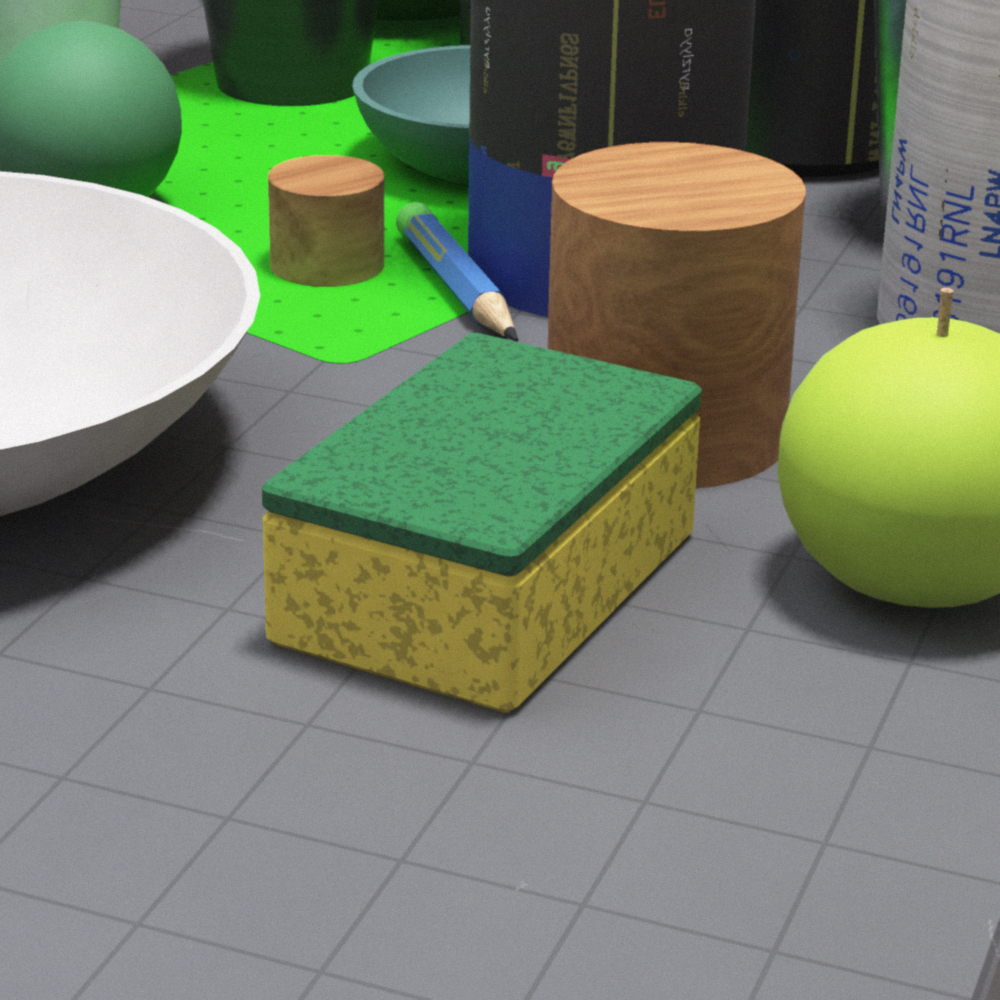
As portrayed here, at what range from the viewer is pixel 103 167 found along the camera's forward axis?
0.713 m

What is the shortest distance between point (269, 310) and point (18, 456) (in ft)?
0.562

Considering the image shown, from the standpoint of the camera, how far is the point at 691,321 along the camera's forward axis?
576mm

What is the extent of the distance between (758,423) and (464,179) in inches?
7.81

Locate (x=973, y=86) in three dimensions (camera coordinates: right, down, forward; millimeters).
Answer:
(116, -101, 618)

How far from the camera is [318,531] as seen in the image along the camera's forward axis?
1.669 ft

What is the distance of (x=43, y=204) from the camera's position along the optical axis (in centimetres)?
65.8

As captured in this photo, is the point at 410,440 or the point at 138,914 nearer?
the point at 138,914

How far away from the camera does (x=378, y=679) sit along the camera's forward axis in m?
0.517

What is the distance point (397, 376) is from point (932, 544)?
0.180 metres

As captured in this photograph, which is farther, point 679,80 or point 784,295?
point 679,80

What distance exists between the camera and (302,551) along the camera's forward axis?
0.512m

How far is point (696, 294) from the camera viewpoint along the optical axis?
57.3cm

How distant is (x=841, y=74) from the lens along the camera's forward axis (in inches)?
30.13

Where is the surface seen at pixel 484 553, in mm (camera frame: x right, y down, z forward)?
(-3, 10, 490)

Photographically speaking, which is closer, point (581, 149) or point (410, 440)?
point (410, 440)

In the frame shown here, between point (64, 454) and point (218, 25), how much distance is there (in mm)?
334
